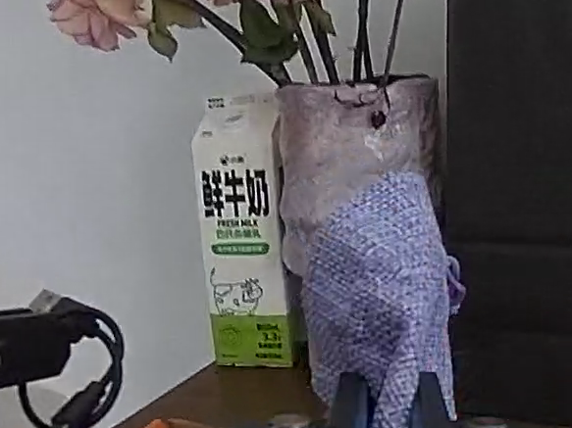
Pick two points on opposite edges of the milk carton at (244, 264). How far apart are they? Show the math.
True size: about 23.3 cm
Edges: (232, 97), (252, 365)
Apparent size = sqrt((252 - 232)^2 + (365 - 97)^2) = 269 px
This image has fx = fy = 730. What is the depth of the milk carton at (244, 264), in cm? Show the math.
Distance = focal length * true size / apparent size = 730 * 23.3 / 269 = 63.2 cm
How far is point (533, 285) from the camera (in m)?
0.50
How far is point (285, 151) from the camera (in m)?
0.56
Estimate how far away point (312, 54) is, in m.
0.53
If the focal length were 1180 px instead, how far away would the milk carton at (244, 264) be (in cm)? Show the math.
Distance = focal length * true size / apparent size = 1180 * 23.3 / 269 = 102.2 cm
